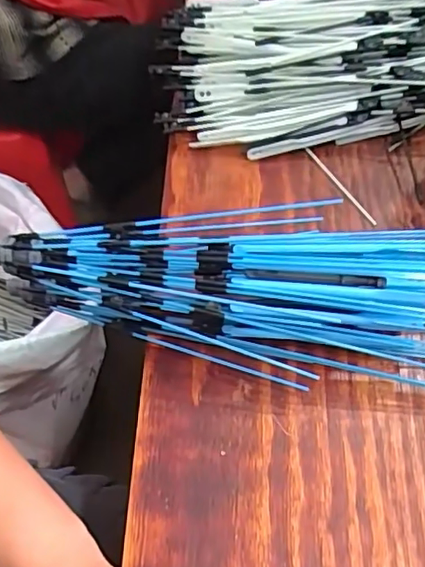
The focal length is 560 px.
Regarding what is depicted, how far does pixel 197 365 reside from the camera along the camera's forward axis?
41.6cm

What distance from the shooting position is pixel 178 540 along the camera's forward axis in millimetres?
343

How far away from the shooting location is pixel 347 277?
0.37m

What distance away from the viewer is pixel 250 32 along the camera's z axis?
21.63 inches

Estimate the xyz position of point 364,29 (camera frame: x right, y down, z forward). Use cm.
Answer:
(13.8, -21.6, 52.8)

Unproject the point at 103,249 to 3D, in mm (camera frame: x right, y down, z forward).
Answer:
(-67, -17, 376)

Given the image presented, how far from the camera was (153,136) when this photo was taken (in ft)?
3.23

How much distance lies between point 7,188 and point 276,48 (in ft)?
1.61

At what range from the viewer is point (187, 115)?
0.54 metres

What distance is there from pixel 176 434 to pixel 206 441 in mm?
22

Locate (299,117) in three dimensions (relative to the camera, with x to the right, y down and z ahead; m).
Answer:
(0.082, -0.141, 0.528)

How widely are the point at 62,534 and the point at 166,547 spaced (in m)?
0.07

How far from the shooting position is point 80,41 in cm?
87.8

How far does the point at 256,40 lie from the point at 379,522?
426mm

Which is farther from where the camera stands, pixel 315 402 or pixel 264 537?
pixel 315 402

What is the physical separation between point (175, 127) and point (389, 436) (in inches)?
13.17

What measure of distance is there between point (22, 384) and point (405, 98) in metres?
0.57

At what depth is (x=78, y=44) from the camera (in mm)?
874

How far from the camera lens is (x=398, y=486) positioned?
1.168 feet
